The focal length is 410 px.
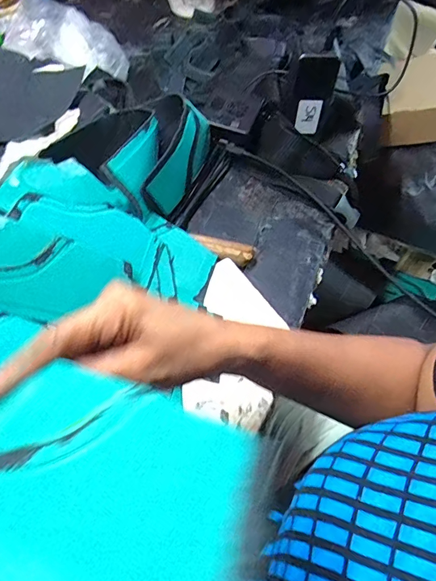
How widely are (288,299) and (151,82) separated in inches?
16.95

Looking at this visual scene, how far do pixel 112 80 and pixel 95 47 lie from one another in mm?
63

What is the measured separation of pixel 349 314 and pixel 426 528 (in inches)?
27.40

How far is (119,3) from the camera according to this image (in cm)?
82.1

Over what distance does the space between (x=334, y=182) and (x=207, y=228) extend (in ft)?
0.629

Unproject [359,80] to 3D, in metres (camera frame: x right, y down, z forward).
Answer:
(0.220, -0.327, 0.644)

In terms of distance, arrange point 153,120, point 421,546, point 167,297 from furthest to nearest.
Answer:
point 153,120
point 167,297
point 421,546

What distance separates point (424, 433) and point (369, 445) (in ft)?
0.097

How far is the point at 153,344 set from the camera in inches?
9.10

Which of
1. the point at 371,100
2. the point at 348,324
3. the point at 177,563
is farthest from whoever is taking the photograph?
the point at 348,324

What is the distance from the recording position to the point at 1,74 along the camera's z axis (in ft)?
1.818

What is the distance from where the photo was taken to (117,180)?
1.402 feet

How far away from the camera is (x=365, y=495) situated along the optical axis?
207 mm

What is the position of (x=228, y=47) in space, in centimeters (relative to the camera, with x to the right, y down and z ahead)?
(1.8, -41.2, 70.1)

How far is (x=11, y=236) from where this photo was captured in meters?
0.373

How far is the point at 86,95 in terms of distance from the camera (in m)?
0.610

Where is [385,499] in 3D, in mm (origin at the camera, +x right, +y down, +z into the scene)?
(81, 101, 200)

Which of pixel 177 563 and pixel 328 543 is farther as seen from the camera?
pixel 328 543

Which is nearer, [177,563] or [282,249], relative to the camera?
[177,563]

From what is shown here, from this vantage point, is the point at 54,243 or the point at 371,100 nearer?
the point at 54,243

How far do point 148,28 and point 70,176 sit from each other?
0.538 m

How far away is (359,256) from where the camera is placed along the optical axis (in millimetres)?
1057

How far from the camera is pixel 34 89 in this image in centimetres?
55.1
